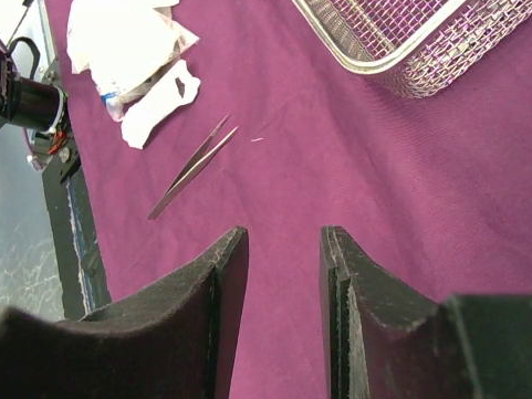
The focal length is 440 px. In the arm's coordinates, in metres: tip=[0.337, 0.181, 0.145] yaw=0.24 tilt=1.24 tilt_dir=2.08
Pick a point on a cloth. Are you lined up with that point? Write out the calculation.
Cloth: at (510, 182)
Spot straight below the gripper: (421, 260)
Error right in the image ≈ 0.051 m
Error up in the image ≈ 0.036 m
Image right, in the arm's axes = (cos(yaw), sin(yaw)) = (cos(0.24), sin(0.24)) = (0.971, 0.238)
Image up, in the arm's axes = (-sin(yaw), cos(yaw)) = (-0.238, 0.971)
Move = error right × image right + error up × image up = 0.051 × (0.971, 0.238) + 0.036 × (-0.238, 0.971) = (0.041, 0.047) m
Goal = tip + move = (0.337, 0.181) + (0.041, 0.047) = (0.378, 0.228) m
Length of the move = √(0.041² + 0.047²) = 0.062 m
Lined up (within 0.02 m)? 0.062 ≥ 0.02, so no
